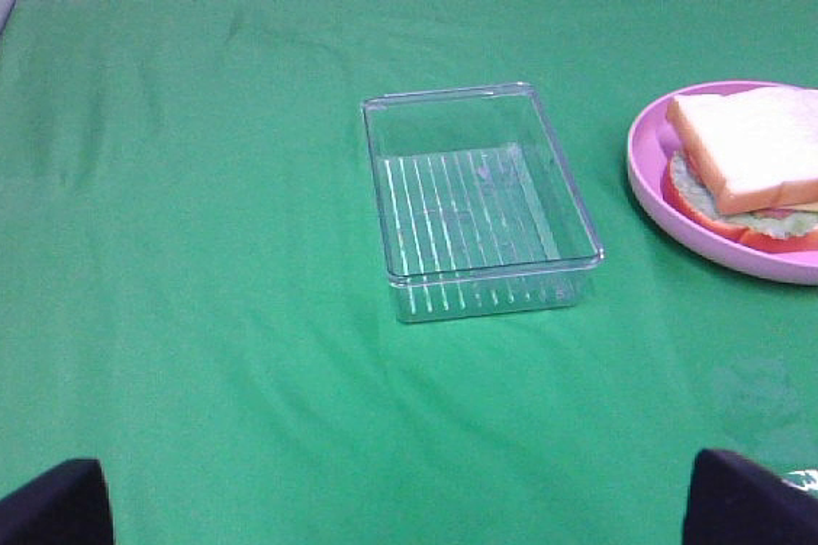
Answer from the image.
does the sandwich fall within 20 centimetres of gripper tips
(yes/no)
no
